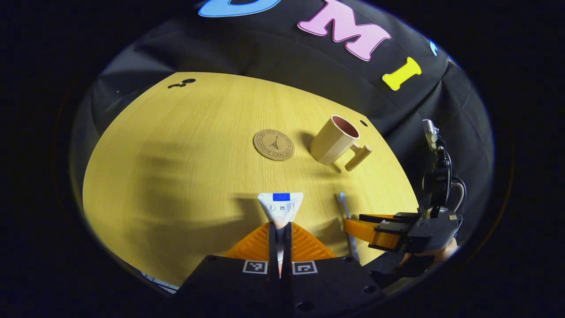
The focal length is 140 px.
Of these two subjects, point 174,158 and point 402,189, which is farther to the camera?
point 402,189

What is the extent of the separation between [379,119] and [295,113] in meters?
0.670

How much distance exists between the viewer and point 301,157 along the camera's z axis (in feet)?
0.982

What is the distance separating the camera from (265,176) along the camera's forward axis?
240mm

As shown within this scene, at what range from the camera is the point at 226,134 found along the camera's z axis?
0.261 meters

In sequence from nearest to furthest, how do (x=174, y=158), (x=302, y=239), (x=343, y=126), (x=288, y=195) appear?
(x=302, y=239)
(x=288, y=195)
(x=174, y=158)
(x=343, y=126)

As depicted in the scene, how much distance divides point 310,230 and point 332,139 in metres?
0.194

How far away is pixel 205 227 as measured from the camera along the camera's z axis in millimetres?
152

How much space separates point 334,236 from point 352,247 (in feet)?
0.174

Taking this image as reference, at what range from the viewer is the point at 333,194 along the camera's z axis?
26.8cm

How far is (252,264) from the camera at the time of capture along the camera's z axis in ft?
0.205

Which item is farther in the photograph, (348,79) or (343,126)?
(348,79)

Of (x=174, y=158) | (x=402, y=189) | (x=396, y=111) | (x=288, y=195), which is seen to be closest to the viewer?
(x=288, y=195)

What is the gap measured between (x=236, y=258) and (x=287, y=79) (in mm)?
637

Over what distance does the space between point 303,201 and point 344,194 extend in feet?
0.354

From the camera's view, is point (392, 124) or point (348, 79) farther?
point (392, 124)

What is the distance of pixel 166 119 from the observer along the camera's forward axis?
0.730ft

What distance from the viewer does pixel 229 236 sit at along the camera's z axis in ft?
0.519

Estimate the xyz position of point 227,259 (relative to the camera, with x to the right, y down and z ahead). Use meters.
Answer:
(-0.035, 0.070, 0.065)

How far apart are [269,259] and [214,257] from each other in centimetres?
3.7

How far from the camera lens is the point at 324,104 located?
545mm

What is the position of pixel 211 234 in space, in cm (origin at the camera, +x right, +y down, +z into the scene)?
(-9.5, 10.9, 15.0)

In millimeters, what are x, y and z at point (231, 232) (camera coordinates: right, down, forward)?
(-70, 107, 163)
